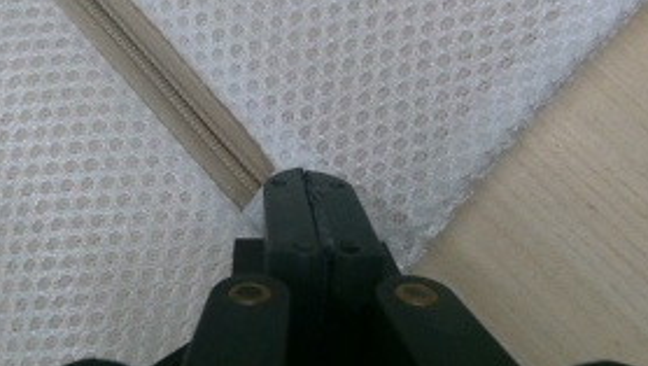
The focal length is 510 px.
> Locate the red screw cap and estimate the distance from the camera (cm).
not in this picture
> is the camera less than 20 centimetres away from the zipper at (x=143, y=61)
yep
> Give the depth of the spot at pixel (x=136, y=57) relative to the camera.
11.7 centimetres
